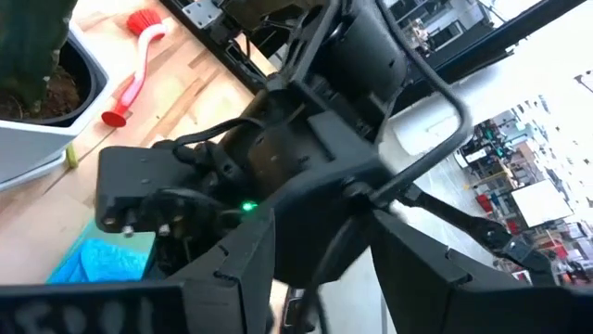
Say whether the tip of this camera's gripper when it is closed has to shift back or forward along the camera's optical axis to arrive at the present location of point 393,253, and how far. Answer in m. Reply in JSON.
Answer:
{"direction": "back", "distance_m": 0.025}

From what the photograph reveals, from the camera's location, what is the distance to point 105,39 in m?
0.457

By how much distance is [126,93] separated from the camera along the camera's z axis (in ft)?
1.406

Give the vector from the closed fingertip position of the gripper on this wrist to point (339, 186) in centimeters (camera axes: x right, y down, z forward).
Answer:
(0.6, -1.2, 1.2)

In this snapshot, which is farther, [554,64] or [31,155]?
[554,64]

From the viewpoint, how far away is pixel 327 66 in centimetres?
17.1

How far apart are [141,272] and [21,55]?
0.211m

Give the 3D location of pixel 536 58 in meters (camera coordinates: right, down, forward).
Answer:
(2.600, -1.210, 3.246)

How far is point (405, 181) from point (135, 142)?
1.336 ft

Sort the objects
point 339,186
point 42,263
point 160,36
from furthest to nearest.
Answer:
point 160,36, point 42,263, point 339,186

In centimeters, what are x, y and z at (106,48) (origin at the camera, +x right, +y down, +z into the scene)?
(-29.3, -18.3, 45.1)

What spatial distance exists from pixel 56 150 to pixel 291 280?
0.242m

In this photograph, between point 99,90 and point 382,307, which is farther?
point 382,307

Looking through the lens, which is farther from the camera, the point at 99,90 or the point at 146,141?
the point at 146,141

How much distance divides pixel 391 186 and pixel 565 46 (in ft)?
13.942

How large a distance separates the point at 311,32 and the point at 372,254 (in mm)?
125

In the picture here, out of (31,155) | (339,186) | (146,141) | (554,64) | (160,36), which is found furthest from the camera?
(554,64)

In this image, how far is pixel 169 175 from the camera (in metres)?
0.189

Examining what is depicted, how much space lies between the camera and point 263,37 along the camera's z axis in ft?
3.190

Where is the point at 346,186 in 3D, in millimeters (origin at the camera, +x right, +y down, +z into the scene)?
(19, 7, 123)

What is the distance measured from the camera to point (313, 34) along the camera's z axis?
0.534ft

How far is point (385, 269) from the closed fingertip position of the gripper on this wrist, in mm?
27

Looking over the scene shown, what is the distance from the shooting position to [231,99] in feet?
2.056

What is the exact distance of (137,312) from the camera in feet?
0.117

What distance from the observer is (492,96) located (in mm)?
3552

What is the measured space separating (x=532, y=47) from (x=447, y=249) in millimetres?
4267

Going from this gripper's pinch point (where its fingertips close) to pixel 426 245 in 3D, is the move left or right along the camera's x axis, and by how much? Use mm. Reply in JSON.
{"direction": "right", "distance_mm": 22}
